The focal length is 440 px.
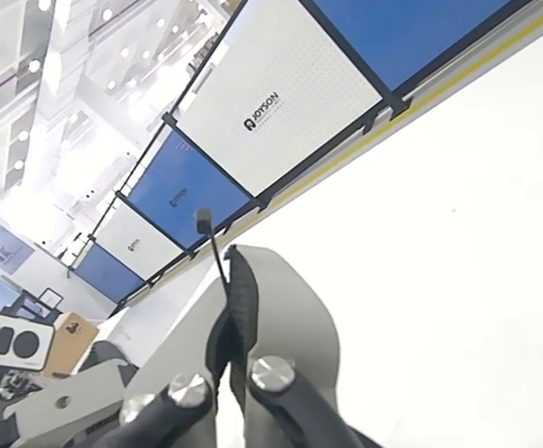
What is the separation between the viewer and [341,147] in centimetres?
288.8

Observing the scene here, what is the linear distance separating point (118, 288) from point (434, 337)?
5.230m

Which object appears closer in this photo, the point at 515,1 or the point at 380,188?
the point at 380,188

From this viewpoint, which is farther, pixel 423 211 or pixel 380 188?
pixel 380 188

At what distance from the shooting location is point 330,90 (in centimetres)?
265.6

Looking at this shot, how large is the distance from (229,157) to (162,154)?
595 millimetres

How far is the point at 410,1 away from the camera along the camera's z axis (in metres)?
2.229

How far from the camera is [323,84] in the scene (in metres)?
2.648

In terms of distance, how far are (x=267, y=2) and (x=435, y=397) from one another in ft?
8.429

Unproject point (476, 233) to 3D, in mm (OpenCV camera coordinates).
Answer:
(141, 9, 294)

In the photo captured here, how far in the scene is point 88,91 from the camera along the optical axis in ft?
23.017

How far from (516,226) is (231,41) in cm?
263.5

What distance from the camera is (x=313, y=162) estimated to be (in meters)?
3.047

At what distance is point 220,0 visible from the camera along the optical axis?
8040 mm

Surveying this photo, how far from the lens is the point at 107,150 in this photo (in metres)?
7.056

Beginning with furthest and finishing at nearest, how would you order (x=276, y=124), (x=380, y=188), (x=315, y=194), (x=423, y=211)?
(x=276, y=124), (x=315, y=194), (x=380, y=188), (x=423, y=211)

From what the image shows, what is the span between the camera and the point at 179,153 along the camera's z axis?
130.89 inches

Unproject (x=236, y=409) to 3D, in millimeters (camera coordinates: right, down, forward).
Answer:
(-30, 171, 354)

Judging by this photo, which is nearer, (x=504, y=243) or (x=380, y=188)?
(x=504, y=243)

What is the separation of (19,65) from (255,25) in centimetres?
617.2

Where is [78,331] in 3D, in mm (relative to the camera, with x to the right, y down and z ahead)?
(-822, 462, 1648)

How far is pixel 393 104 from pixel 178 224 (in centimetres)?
218.8

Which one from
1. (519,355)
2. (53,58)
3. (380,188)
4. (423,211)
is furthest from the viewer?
(53,58)
